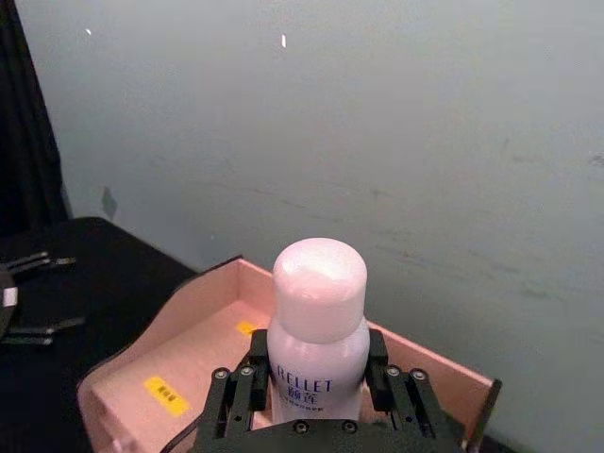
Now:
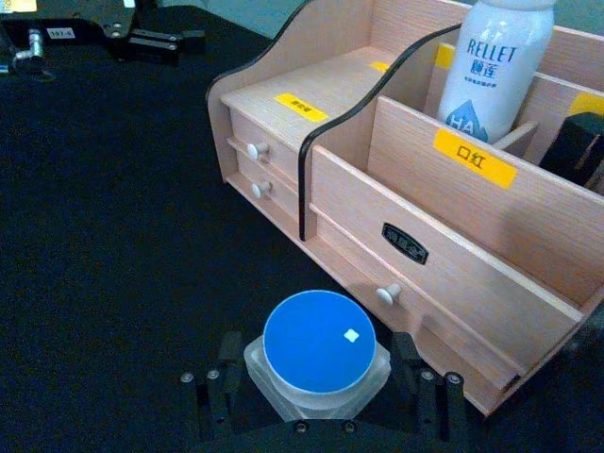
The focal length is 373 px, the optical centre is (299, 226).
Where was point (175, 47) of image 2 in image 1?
[50, 341]
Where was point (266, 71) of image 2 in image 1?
[139, 351]
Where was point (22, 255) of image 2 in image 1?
out of view
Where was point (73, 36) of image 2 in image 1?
out of view
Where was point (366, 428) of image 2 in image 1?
on the gripper
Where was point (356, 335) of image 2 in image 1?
out of view
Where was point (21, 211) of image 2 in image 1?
out of view
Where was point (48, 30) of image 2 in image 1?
out of view
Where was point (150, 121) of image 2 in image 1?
[28, 375]
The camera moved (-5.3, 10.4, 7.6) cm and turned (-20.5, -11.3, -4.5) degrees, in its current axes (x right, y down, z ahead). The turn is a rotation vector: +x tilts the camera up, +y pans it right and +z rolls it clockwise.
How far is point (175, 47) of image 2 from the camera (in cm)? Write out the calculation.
Same point in image 1: (50, 341)
Lens distortion: small
Corrected for the turn = (50, 341) rotated by (20.5, 11.3, 4.5) degrees = (149, 185)
Disparity in y = 185 − 47 = 138 px
Pixels from centre = 185 − 226 = -41 px
Depth = (focal length × move down − pixels from centre × move ahead) / disparity = (373 × 10.4 − (-41) × 7.6) / 138 = (3879.2 − (-311.6)) / 138 = 4190.8 / 138 = 30.4 cm
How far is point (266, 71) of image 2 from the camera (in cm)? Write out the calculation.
Same point in image 1: (139, 351)
Lens distortion: small
Corrected for the turn = (139, 351) rotated by (20.5, 11.3, 4.5) degrees = (223, 201)
Disparity in y = 201 − 71 = 130 px
Pixels from centre = 201 − 226 = -25 px
Depth = (focal length × move down − pixels from centre × move ahead) / disparity = (373 × 10.4 − (-25) × 7.6) / 130 = (3879.2 − (-190)) / 130 = 4069.2 / 130 = 31.3 cm
